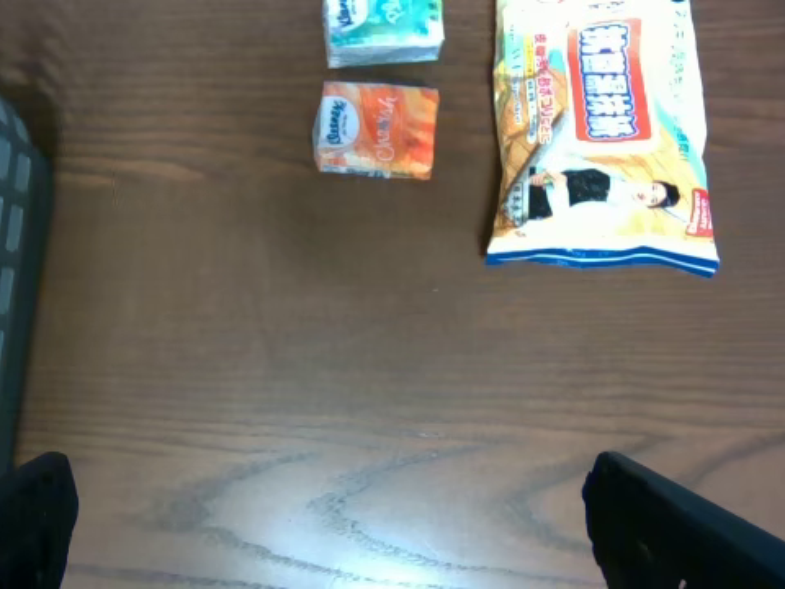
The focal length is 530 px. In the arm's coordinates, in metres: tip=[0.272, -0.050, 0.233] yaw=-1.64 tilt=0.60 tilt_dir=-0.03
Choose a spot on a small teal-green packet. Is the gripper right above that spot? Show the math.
Small teal-green packet: pixel (380, 31)
Spot straight below the gripper: (333, 404)
Error right in the picture ≈ 0.028 m
Error up in the picture ≈ 0.232 m
Picture right, in the arm's axes = (cos(yaw), sin(yaw)) = (cos(-1.64), sin(-1.64)) = (-0.069, -0.998)
Picture up, in the arm's axes = (-sin(yaw), cos(yaw)) = (0.998, -0.069)
Move = error right · picture right + error up · picture up = 0.028 · (-0.069, -0.998) + 0.232 · (0.998, -0.069) = (0.230, -0.044) m
New position = tip + move = (0.272, -0.050) + (0.230, -0.044) = (0.502, -0.094) m
Length of the move = √(0.230² + (-0.044)²) = 0.234 m
Lined up (within 0.02 m)? 0.234 ≥ 0.02, so no
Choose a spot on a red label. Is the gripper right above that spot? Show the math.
Red label: pixel (612, 120)
Spot straight below the gripper: (333, 404)
Error right in the picture ≈ 0.164 m
Error up in the picture ≈ 0.168 m
Picture right, in the arm's axes = (cos(yaw), sin(yaw)) = (cos(-1.64), sin(-1.64)) = (-0.069, -0.998)
Picture up, in the arm's axes = (-sin(yaw), cos(yaw)) = (0.998, -0.069)
Move = error right · picture right + error up · picture up = 0.164 · (-0.069, -0.998) + 0.168 · (0.998, -0.069) = (0.156, -0.175) m
New position = tip + move = (0.272, -0.050) + (0.156, -0.175) = (0.428, -0.225) m
Length of the move = √(0.156² + (-0.175)²) = 0.234 m
Lined up (within 0.02 m)? 0.234 ≥ 0.02, so no
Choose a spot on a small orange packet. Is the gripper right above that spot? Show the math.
Small orange packet: pixel (376, 116)
Spot straight below the gripper: (333, 404)
Error right in the picture ≈ 0.026 m
Error up in the picture ≈ 0.176 m
Picture right, in the arm's axes = (cos(yaw), sin(yaw)) = (cos(-1.64), sin(-1.64)) = (-0.069, -0.998)
Picture up, in the arm's axes = (-sin(yaw), cos(yaw)) = (0.998, -0.069)
Move = error right · picture right + error up · picture up = 0.026 · (-0.069, -0.998) + 0.176 · (0.998, -0.069) = (0.174, -0.038) m
New position = tip + move = (0.272, -0.050) + (0.174, -0.038) = (0.446, -0.088) m
Length of the move = √(0.174² + (-0.038)²) = 0.178 m
Lined up (within 0.02 m)? 0.178 ≥ 0.02, so no
